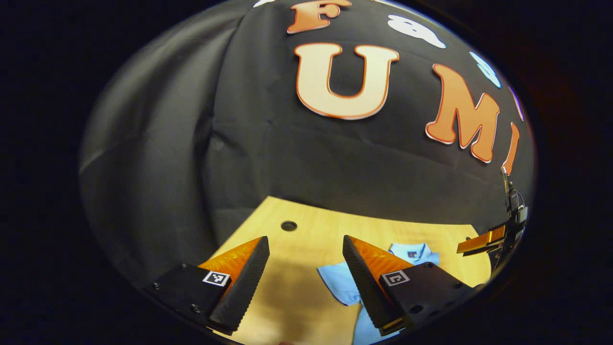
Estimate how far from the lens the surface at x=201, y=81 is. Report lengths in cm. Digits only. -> 33.4
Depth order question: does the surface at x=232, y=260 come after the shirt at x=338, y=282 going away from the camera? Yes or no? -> no
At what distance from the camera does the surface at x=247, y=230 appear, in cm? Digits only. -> 47.0
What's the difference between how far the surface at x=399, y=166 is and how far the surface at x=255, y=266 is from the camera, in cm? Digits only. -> 33.2
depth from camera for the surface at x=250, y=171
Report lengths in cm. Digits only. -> 59.9
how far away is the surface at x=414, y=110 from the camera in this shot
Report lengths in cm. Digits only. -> 32.9
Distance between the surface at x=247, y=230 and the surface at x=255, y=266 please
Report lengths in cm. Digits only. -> 42.4
